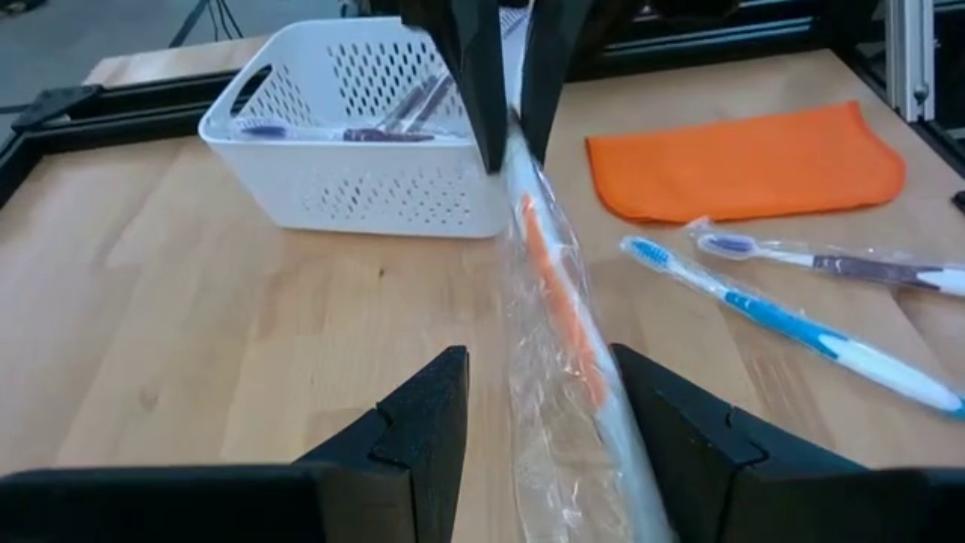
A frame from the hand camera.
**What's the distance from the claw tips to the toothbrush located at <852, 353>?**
0.223 metres

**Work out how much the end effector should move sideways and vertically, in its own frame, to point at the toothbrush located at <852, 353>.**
0.175 metres right, then 0.065 metres down

